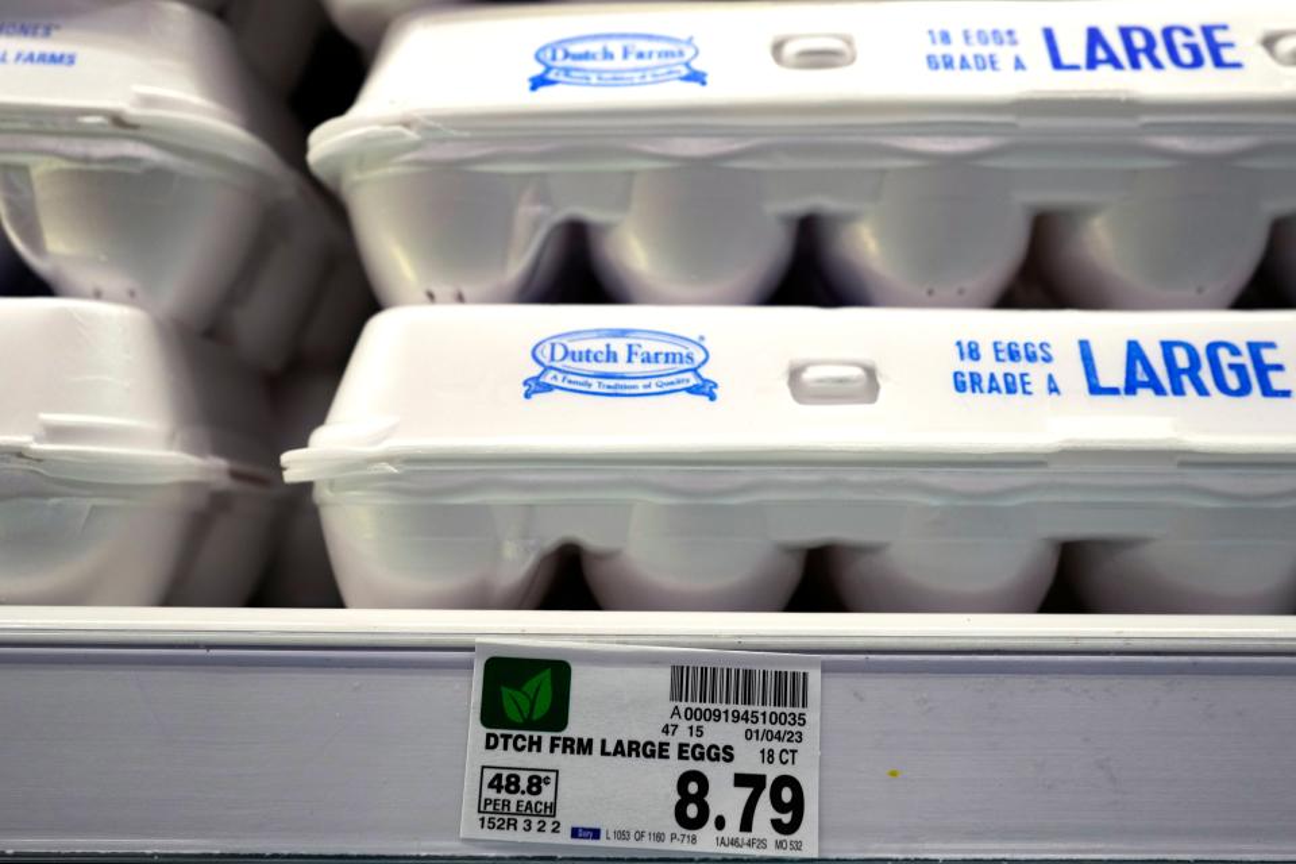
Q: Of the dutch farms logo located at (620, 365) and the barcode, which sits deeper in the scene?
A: That would be the dutch farms logo.
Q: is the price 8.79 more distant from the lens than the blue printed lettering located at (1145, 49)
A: No
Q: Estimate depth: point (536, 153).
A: The depth is 33.6 centimeters.
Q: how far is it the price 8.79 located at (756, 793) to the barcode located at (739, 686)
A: 1.9 centimeters or so.
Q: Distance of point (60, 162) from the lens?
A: The camera is 33.9 centimeters from point (60, 162).
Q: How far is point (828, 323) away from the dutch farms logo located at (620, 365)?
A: Roughly 4.8 centimeters.
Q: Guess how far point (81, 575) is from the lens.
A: Looks like 32.2 centimeters.
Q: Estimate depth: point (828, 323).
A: Roughly 32.8 centimeters.
